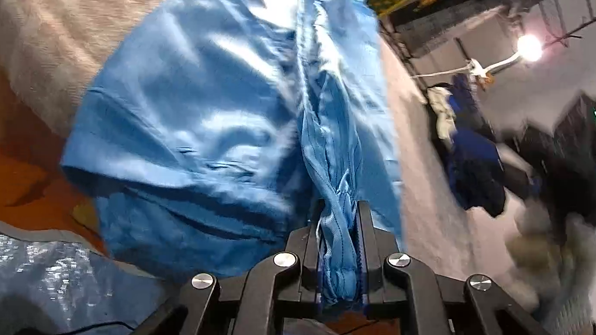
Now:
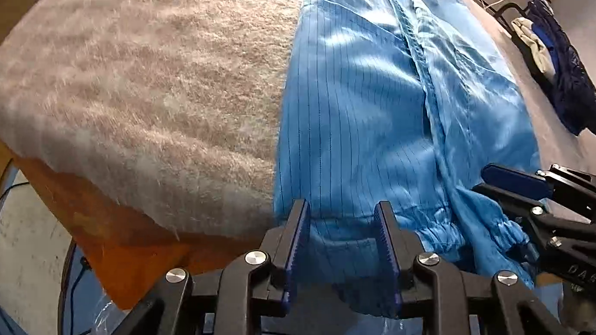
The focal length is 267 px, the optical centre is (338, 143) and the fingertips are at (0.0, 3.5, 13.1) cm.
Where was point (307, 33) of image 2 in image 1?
out of view
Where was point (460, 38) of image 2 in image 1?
[344, 65]
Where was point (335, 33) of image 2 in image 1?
[212, 8]
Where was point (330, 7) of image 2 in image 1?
out of view
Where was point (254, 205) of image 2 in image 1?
[67, 87]
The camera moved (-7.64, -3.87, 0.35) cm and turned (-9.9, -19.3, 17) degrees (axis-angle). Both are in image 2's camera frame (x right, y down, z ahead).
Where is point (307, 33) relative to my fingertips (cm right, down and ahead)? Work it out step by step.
Same point in image 1: out of view, so can't triangulate
Depth by eye ~ 16.8 cm
Right of the camera ~ -2.1 cm
Down from the camera ~ -7.4 cm
From the fingertips = (right, down, depth) - fingertips = (-2.1, -7.4, 16.8) - (0.0, 3.5, 13.1) = (-2.1, -10.9, 3.7) cm
Between the fingers? no
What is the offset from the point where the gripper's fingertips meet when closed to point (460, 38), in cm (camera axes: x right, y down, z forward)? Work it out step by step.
Same point in image 1: (344, 65)
Lens distortion: too large to triangulate
Depth by eye ~ 26.8 cm
Right of the camera ~ 14.0 cm
Down from the camera ~ -12.1 cm
From the fingertips = (right, down, depth) - fingertips = (14.0, -12.1, 26.8) - (0.0, 3.5, 13.1) = (14.0, -15.6, 13.7) cm
Between the fingers? no
